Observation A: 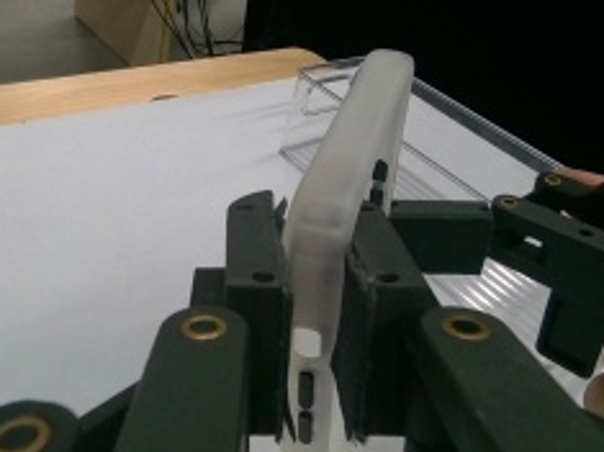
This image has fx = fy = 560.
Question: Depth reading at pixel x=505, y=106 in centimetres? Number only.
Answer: 114.5

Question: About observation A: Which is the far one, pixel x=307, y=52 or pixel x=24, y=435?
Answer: pixel x=307, y=52

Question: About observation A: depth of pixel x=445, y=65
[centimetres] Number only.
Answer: 121.6

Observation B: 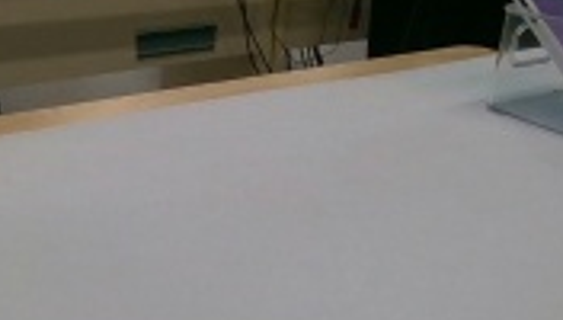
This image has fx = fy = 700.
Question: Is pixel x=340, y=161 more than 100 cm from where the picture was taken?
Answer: No

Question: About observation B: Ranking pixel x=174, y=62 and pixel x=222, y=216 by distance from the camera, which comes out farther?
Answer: pixel x=174, y=62

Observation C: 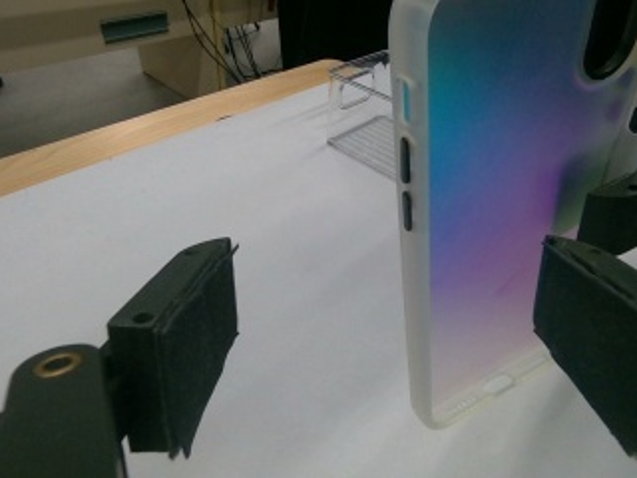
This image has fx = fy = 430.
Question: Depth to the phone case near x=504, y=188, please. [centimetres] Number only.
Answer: 10.9

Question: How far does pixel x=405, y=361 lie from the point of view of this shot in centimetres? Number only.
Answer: 25.5

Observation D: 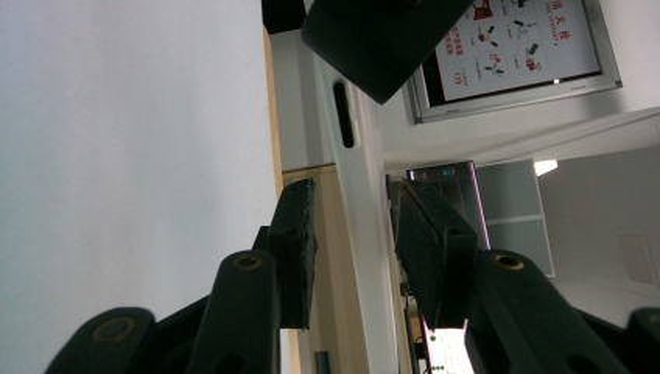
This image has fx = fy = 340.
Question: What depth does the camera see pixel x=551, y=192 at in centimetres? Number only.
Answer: 229.3

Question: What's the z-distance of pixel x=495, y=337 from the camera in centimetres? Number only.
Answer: 6.5

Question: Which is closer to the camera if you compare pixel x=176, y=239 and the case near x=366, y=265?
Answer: case near x=366, y=265

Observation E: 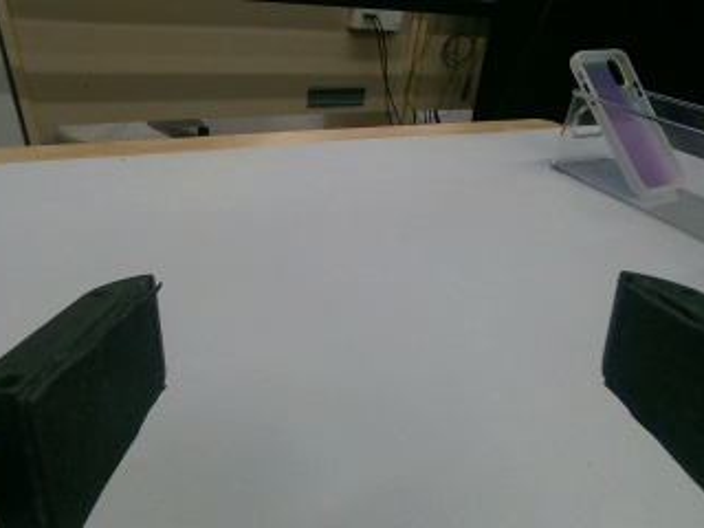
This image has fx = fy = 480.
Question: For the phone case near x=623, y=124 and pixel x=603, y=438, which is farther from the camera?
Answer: phone case near x=623, y=124

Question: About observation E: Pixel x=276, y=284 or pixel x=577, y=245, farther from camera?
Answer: pixel x=577, y=245

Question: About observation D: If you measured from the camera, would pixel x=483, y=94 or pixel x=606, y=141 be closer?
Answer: pixel x=483, y=94

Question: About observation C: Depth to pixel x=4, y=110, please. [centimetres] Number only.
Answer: 168.5

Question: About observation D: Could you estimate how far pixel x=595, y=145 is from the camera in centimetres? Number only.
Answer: 179.8

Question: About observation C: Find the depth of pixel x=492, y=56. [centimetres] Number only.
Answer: 8.7

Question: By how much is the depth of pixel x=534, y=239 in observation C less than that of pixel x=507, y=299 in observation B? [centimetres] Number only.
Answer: 17.6

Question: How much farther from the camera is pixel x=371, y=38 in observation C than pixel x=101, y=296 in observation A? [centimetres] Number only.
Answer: 100.8

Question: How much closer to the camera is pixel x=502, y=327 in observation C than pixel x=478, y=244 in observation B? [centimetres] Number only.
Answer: 20.5

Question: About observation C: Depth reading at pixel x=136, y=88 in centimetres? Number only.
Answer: 189.9

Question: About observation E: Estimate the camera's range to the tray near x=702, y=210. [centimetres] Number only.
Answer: 39.0

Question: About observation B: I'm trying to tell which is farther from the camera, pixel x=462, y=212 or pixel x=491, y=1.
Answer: pixel x=491, y=1

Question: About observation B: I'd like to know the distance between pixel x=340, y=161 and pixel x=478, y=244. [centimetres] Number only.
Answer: 11.0

